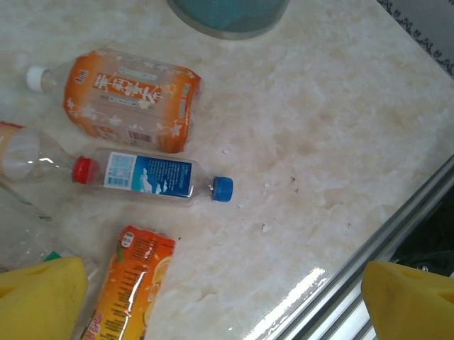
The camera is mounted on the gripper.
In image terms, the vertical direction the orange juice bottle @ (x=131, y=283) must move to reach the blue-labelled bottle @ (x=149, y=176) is up.
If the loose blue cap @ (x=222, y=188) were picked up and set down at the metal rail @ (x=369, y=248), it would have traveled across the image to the right.
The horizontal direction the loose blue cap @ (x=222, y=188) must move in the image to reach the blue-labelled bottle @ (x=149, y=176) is left.
